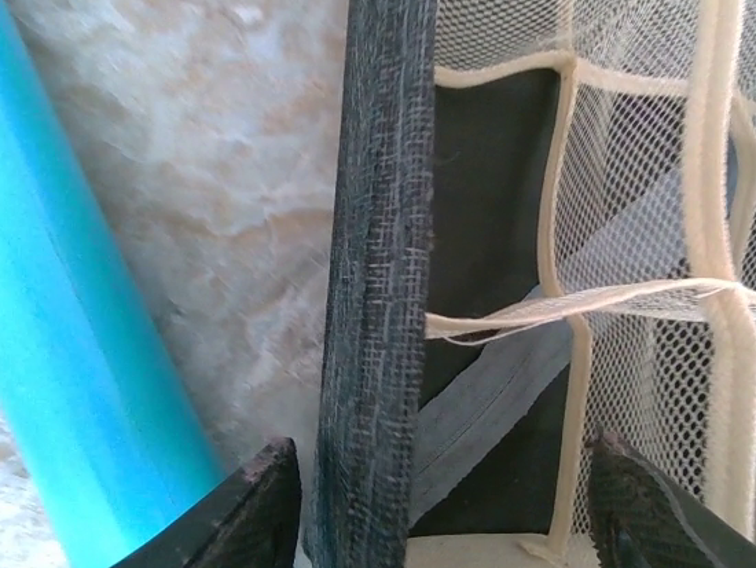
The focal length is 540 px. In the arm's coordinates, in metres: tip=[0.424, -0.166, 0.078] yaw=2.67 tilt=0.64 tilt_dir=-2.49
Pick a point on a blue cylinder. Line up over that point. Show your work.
Blue cylinder: at (83, 361)
Spot straight below the gripper: (371, 409)
Offset right in the image ≈ -0.069 m
Offset up in the image ≈ 0.018 m
Image right, in the arm's axes = (cos(yaw), sin(yaw)) = (cos(2.67), sin(2.67)) = (-0.891, 0.454)
Image up, in the arm's axes = (-sin(yaw), cos(yaw)) = (-0.454, -0.891)
Move = offset right × image right + offset up × image up = -0.069 × (-0.891, 0.454) + 0.018 × (-0.454, -0.891) = (0.053, -0.047) m
Target = tip + move = (0.424, -0.166) + (0.053, -0.047) = (0.477, -0.213) m
Distance to move = √(0.053² + (-0.047)²) = 0.071 m
Lined up to begin with (within 0.02 m)? 0.071 ≥ 0.02, so no
